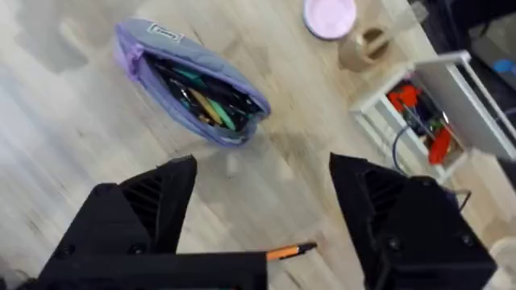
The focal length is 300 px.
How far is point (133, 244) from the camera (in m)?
0.11
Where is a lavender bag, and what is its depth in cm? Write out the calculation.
Pixel: (143, 37)
Opposite edges: (118, 24), (253, 133)
Span in the image = √((253 − 118)² + (133 − 24)²) = 174 px
Real span ≈ 21.1 cm
Distance = focal length × real span / span in the image = 300 × 21.1 / 174 = 36.4 cm
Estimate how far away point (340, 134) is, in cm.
47.6
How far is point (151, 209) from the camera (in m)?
0.14
